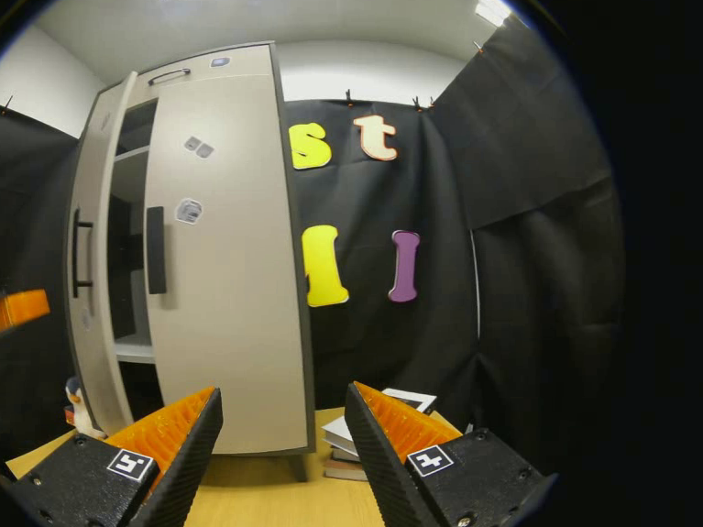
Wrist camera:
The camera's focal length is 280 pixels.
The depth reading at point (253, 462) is 43.1 centimeters.
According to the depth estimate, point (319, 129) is 94.4 centimeters from the camera.
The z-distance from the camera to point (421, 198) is 102.5 centimeters.
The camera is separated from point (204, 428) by 8.9 centimeters.
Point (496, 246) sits 92.7 centimeters from the camera.
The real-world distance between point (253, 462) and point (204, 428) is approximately 55.2 centimeters.
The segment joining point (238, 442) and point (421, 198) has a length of 102.9 centimeters.
